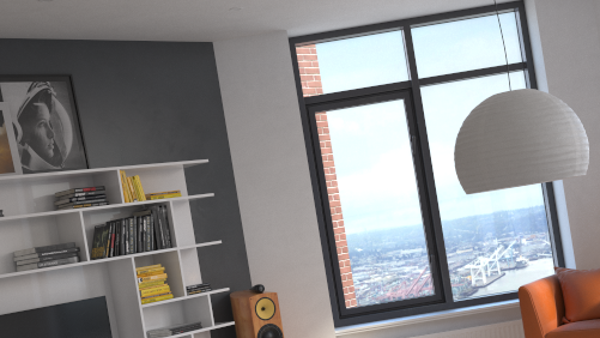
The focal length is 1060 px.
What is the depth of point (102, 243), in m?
7.149
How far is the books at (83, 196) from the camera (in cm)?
714.6
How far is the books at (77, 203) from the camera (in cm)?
714.8
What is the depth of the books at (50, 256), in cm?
693.6
